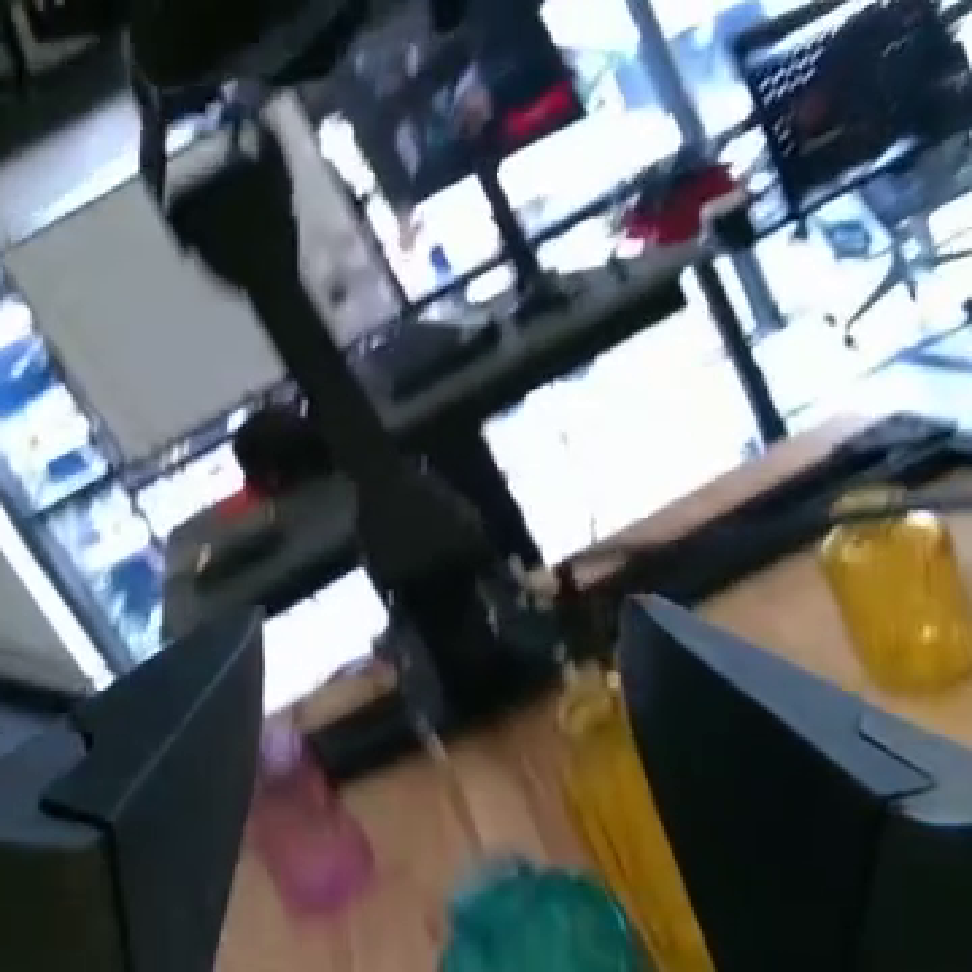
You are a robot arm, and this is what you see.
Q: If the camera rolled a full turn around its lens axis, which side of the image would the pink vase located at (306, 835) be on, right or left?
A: left
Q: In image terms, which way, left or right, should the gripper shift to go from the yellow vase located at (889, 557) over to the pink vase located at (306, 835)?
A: left
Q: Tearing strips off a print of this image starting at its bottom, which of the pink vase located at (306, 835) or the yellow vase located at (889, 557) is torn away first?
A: the pink vase
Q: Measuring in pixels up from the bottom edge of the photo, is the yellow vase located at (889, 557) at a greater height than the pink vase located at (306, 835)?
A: yes
